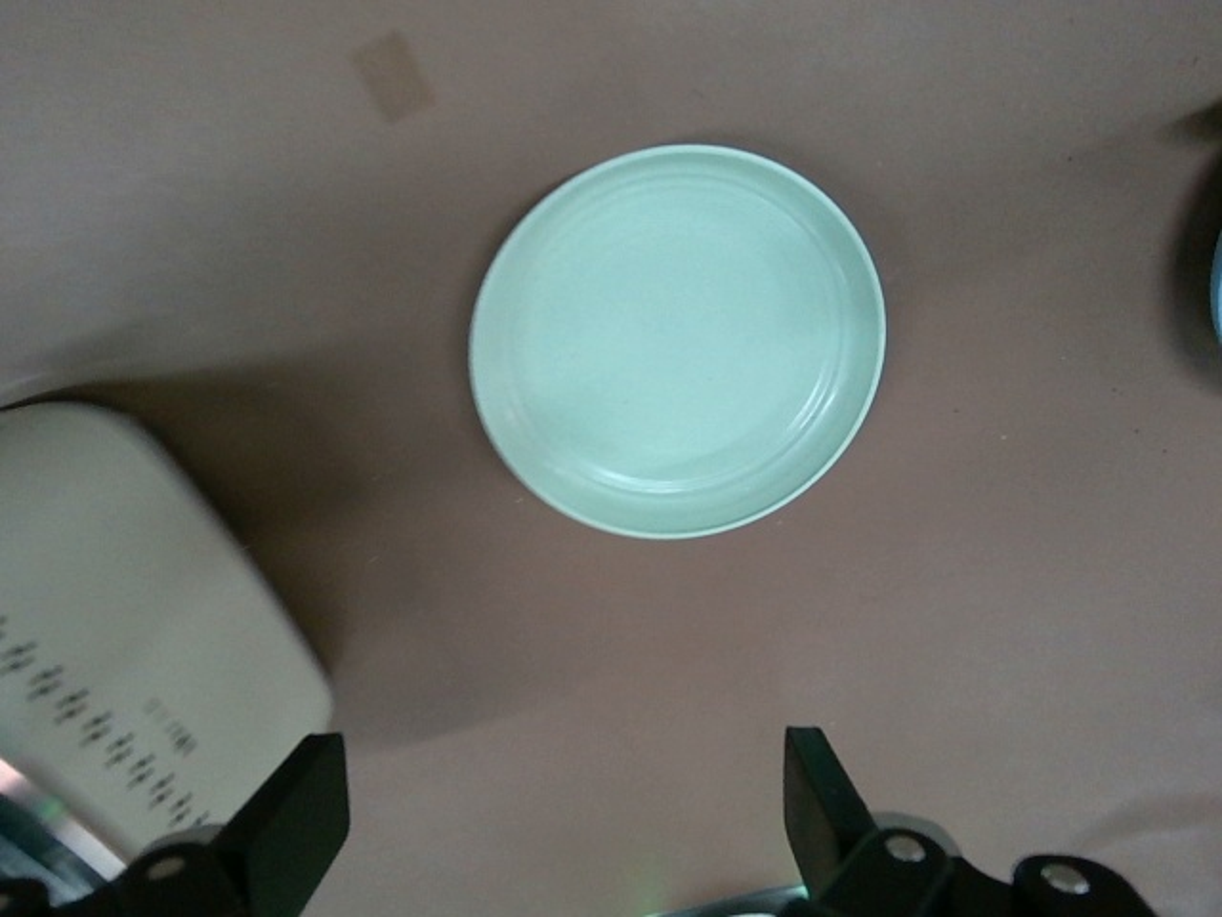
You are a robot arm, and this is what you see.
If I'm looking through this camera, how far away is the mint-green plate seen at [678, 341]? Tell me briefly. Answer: Estimated at 36.9 cm.
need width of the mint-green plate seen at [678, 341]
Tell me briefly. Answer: Around 20.3 cm across.
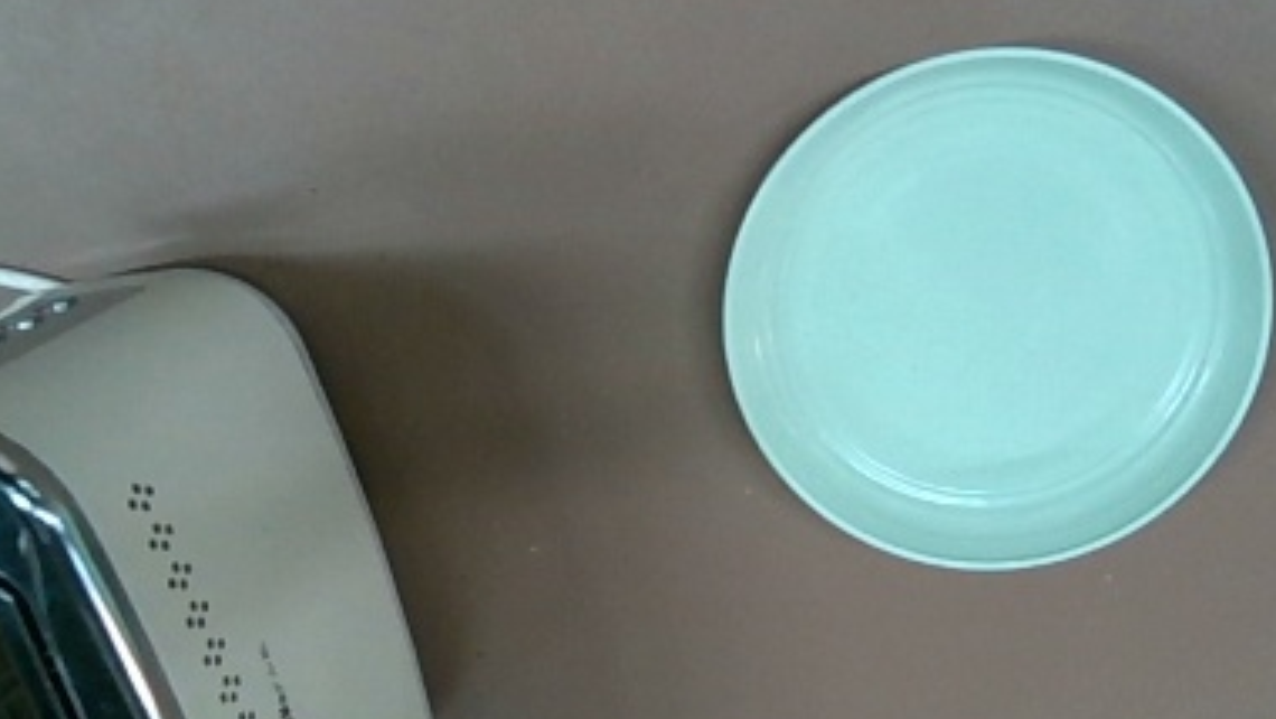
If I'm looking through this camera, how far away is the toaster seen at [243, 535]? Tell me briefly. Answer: Estimated at 42.2 cm.
